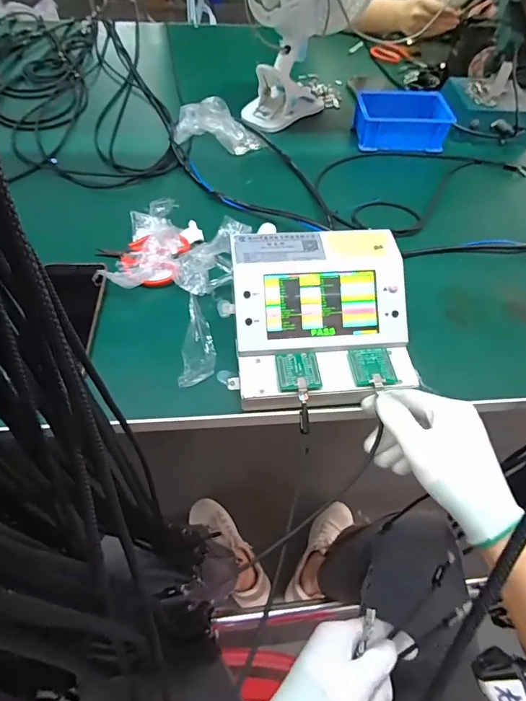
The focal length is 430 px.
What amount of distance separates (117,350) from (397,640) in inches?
14.48

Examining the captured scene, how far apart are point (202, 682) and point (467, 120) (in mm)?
878

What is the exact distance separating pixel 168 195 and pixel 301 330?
31.2cm

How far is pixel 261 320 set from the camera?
41.4 centimetres

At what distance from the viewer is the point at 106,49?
85.3cm

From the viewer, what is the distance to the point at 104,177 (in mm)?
623

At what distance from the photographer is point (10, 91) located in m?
0.747

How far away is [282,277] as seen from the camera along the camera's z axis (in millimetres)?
418

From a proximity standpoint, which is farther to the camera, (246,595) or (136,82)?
(246,595)

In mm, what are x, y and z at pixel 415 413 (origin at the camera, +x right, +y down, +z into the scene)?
(131, 54, 365)

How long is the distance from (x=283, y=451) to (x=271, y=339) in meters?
0.838

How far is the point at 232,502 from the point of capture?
1104mm

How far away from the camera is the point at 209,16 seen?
4.945 ft

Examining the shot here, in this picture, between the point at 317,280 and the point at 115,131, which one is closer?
the point at 317,280

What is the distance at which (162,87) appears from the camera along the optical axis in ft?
2.617

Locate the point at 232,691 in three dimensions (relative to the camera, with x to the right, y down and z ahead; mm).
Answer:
(-34, 387, 485)

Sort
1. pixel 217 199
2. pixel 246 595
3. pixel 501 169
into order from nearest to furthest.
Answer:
pixel 217 199 → pixel 501 169 → pixel 246 595

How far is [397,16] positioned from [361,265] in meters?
0.761

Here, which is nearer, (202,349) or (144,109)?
(202,349)

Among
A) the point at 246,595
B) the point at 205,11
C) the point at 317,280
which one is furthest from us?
the point at 205,11

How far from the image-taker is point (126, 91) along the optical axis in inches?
30.18

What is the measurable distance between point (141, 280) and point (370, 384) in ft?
0.900

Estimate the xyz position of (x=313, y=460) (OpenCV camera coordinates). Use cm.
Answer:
(14.3, 31.1, 120.8)
